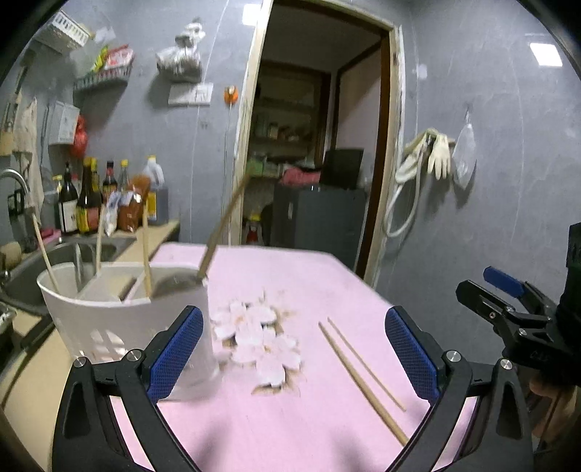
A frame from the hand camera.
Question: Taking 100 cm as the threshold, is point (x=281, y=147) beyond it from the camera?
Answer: Yes.

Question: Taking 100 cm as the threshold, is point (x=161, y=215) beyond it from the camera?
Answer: No.

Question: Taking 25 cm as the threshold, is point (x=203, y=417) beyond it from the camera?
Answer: No.

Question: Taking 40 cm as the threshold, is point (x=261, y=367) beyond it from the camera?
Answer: No.

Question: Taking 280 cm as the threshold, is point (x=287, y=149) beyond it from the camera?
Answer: No.

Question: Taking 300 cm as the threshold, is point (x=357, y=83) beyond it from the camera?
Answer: No.

